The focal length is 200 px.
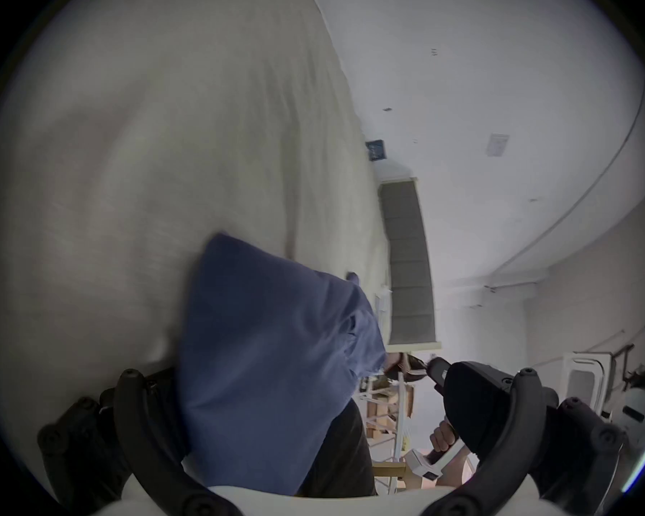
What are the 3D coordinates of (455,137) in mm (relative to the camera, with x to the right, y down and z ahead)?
(870, -813, 1022)

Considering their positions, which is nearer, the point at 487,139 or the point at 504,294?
the point at 487,139

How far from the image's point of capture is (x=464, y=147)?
3.523 ft

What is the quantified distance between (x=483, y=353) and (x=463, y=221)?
3.106 m

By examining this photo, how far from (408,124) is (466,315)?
3.991 meters

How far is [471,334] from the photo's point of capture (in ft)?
10.758

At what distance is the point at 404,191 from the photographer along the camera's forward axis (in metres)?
1.316

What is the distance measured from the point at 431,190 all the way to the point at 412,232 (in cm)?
69.2

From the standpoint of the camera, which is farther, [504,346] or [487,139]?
[504,346]

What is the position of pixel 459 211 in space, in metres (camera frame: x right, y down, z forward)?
(1.436, -0.507, 1.815)

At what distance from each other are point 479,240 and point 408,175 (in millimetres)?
1895

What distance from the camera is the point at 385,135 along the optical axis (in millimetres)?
1110

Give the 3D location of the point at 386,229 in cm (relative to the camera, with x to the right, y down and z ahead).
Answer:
(40.3, -18.0, 123.7)

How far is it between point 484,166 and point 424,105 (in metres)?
0.801

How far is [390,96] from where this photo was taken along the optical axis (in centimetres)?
84.2

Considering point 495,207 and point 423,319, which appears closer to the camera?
point 423,319

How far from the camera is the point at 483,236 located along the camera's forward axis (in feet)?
7.432

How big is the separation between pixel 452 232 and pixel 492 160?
1.280 metres

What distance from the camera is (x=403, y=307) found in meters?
1.064

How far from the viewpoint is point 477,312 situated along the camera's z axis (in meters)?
3.378

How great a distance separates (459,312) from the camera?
11.495ft

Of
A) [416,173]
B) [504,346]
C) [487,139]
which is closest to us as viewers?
[487,139]

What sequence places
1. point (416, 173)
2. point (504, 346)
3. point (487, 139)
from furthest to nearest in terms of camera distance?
point (504, 346) → point (416, 173) → point (487, 139)
